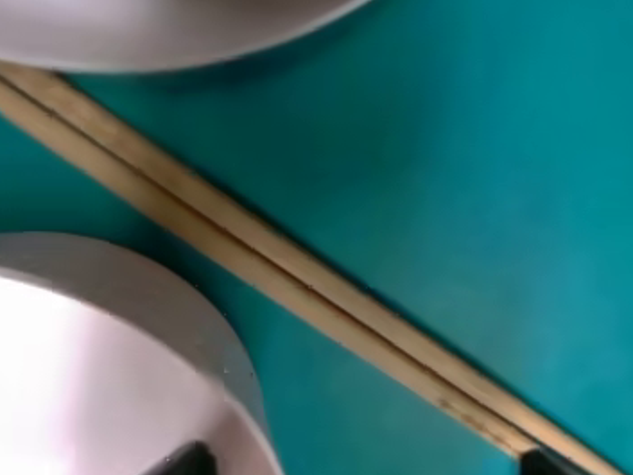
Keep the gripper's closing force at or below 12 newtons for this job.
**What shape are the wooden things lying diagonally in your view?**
Long, thin and straight

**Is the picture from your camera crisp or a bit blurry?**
A bit blurry

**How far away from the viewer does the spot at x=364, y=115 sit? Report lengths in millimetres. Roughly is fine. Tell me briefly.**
I'd estimate 136 millimeters.

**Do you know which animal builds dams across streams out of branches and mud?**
Beavers build dams out of branches and mud.

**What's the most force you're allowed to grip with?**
I'm allowed to grip with at most 12 newtons.

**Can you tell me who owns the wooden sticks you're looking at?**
I can't tell who owns them from the image.

